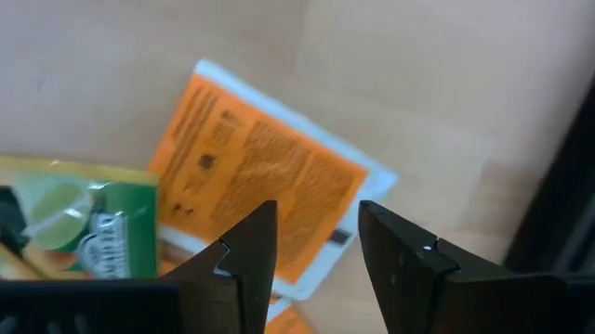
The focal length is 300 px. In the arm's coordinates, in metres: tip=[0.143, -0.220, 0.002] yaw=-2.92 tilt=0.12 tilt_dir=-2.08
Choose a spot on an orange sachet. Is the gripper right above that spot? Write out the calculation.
Orange sachet: at (256, 177)
Going straight down, the gripper lands at: (320, 207)
Gap right in the picture: about -0.025 m
Gap up in the picture: about 0.014 m
Picture right, in the arm's axes = (cos(yaw), sin(yaw)) = (cos(-2.92), sin(-2.92)) = (-0.976, -0.220)
Picture up, in the arm's axes = (-sin(yaw), cos(yaw)) = (0.220, -0.976)
Move = gap right * picture right + gap up * picture up = -0.025 * (-0.976, -0.220) + 0.014 * (0.220, -0.976) = (0.027, -0.008) m
Goal = tip + move = (0.143, -0.220) + (0.027, -0.008) = (0.170, -0.228) m
Distance to move = sqrt(0.027^2 + (-0.008)^2) = 0.028 m
Lined up (within 0.02 m)? 0.028 >= 0.02, so no
